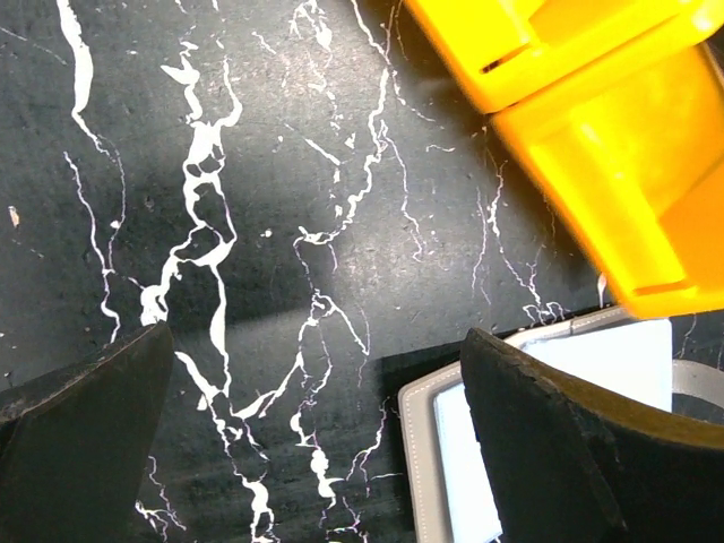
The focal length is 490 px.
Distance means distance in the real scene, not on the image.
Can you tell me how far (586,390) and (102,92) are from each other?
18.5 centimetres

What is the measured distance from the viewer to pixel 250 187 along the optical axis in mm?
200

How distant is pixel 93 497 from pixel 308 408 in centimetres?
14.1

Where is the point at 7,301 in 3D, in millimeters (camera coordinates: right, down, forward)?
(-142, 12, 183)

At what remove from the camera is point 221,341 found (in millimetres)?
212

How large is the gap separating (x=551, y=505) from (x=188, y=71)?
0.181 m

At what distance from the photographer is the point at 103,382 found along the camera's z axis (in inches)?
3.92

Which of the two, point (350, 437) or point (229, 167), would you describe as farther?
point (350, 437)

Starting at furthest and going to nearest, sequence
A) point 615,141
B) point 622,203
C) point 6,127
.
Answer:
1. point 615,141
2. point 622,203
3. point 6,127

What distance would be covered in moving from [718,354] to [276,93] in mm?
285

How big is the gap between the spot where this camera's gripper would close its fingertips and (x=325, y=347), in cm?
8.0

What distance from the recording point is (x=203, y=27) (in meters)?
0.181

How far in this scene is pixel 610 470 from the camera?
7.6 centimetres

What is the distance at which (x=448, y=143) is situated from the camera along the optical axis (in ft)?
0.719

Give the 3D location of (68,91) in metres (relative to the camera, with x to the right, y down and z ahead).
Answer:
(-0.109, -0.067, 0.173)

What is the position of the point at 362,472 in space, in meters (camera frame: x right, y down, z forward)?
(0.000, 0.102, 0.249)

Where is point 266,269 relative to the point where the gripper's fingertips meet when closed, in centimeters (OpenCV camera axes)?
(-2.6, -2.0, 6.1)

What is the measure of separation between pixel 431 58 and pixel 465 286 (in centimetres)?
10.3

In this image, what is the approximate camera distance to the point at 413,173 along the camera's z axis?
0.715ft

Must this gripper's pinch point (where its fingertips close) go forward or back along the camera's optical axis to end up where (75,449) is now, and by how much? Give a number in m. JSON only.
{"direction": "back", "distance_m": 0.061}

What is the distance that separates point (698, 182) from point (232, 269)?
0.761ft

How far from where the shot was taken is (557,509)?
92mm

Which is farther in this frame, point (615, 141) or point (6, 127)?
point (615, 141)

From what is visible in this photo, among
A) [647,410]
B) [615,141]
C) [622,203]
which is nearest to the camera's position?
[647,410]

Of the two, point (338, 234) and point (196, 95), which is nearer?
point (196, 95)

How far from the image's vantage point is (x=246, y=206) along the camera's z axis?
0.659 feet

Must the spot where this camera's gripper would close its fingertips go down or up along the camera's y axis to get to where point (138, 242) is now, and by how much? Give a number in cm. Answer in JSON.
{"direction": "up", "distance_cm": 3.1}
